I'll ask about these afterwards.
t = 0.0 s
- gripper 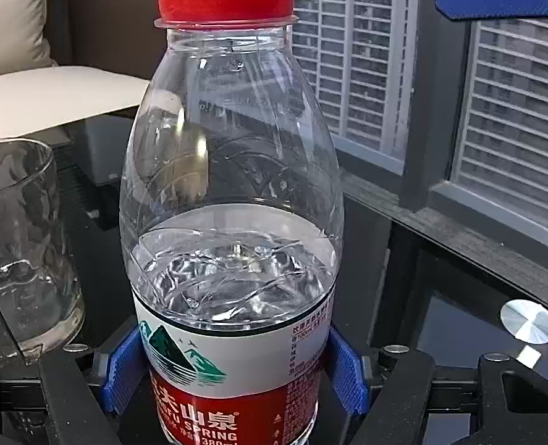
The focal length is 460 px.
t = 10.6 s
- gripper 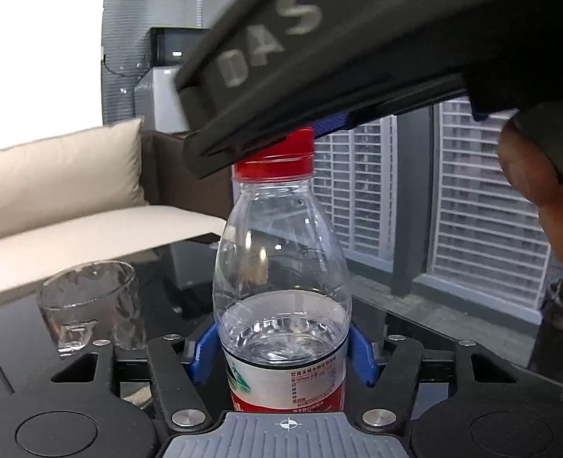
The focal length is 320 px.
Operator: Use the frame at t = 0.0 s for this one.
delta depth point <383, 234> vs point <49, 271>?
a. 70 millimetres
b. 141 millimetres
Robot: b. 141 millimetres
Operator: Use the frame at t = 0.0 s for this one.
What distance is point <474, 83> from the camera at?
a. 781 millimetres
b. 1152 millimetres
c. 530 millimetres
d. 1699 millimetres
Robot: b. 1152 millimetres
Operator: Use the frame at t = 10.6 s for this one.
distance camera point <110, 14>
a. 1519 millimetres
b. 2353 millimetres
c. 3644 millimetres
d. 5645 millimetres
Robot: a. 1519 millimetres
